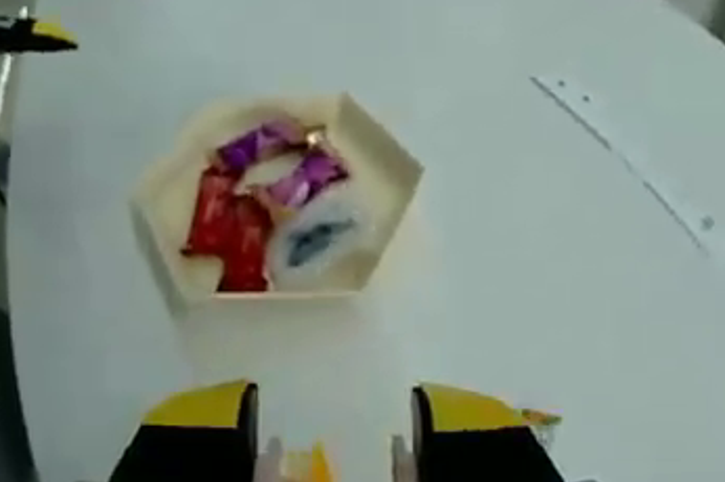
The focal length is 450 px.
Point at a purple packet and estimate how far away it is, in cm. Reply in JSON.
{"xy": [277, 137], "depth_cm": 36.9}
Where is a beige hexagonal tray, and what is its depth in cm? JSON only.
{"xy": [384, 170], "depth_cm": 36.2}
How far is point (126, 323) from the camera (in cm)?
28.3
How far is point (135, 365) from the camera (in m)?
0.264
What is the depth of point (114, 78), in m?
0.472
